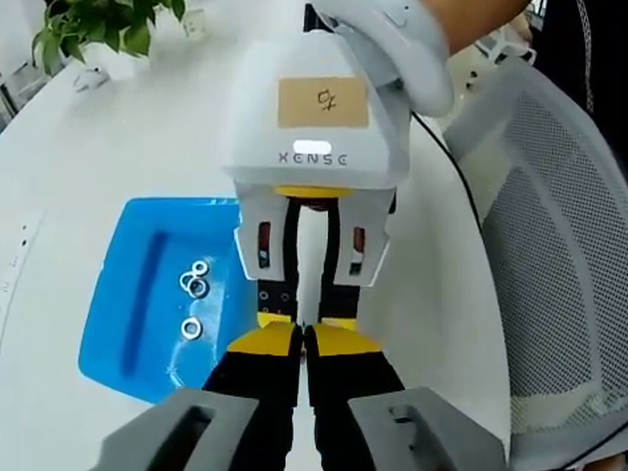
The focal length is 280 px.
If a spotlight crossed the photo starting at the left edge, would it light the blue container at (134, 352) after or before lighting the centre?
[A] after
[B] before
B
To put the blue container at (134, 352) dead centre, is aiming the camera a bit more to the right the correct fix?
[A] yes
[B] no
B
